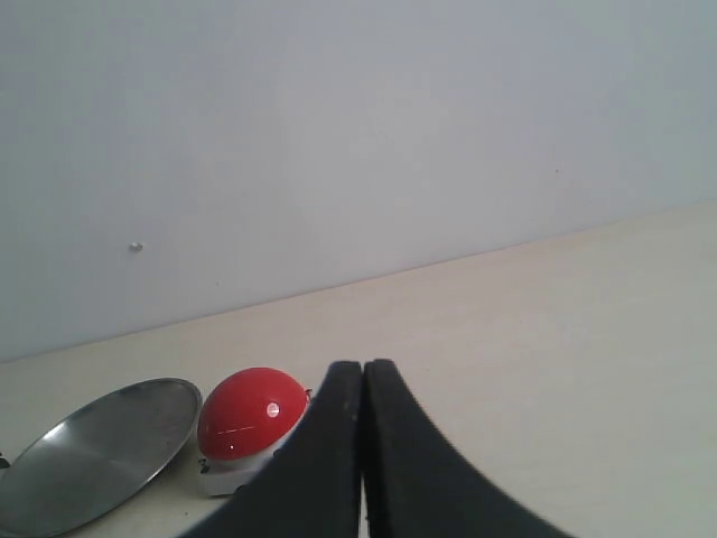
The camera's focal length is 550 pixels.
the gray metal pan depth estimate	551 mm
